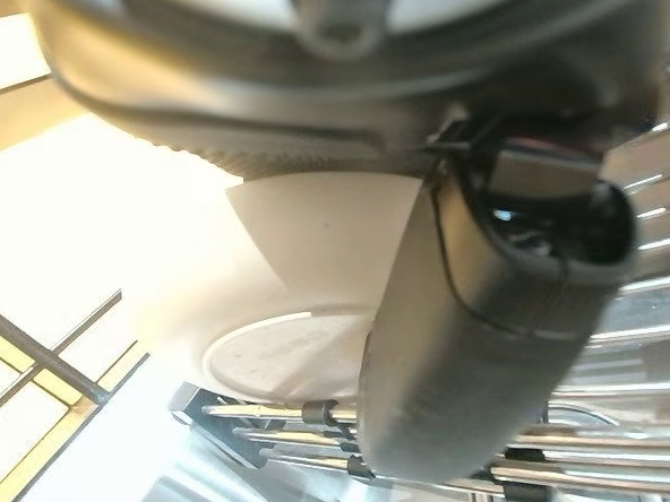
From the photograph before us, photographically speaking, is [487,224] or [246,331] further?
[246,331]

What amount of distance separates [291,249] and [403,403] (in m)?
0.049

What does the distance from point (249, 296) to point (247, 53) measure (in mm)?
67

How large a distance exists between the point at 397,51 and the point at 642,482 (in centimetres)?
14.6

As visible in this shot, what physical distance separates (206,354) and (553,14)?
4.79 inches

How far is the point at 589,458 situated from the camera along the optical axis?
107 mm

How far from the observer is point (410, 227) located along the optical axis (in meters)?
0.066

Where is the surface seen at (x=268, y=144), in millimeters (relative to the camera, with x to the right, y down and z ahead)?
(-12, -19, 66)

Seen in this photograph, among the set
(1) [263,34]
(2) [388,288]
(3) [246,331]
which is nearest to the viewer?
(1) [263,34]

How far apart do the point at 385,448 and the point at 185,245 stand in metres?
0.080

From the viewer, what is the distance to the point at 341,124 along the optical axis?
0.191ft

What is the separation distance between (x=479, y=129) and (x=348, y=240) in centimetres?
4.6

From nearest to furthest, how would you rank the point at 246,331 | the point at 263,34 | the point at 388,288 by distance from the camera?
the point at 263,34 → the point at 388,288 → the point at 246,331

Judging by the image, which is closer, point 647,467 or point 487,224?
point 487,224

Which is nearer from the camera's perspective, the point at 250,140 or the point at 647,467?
the point at 250,140

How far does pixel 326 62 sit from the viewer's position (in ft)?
0.169

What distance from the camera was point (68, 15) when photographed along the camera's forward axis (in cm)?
5.0

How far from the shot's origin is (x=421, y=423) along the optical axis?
0.252 feet

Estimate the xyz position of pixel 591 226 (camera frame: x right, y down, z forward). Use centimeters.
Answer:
(3.7, -0.3, 4.9)

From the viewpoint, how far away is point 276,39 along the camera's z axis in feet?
0.162

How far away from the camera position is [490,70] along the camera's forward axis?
0.169ft

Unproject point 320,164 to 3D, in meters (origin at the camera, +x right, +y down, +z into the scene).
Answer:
(-0.003, -0.019, 0.080)

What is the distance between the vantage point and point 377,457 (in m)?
0.090
